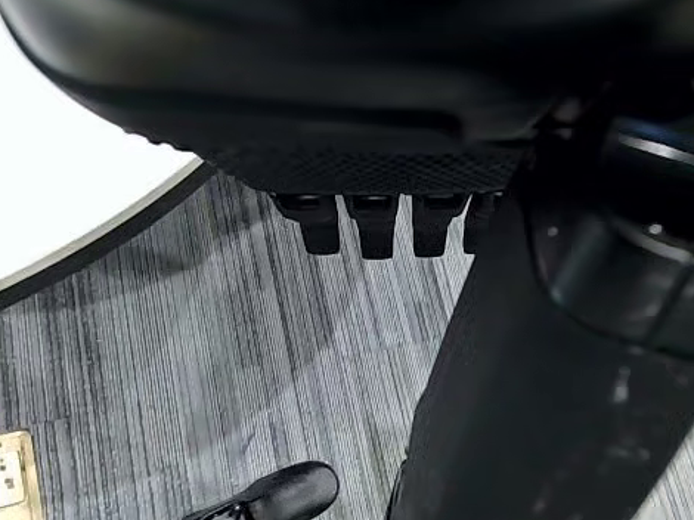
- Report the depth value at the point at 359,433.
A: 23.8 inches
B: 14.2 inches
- A
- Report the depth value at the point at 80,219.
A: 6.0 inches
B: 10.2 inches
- B
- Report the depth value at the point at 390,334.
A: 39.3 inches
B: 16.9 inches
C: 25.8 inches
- C
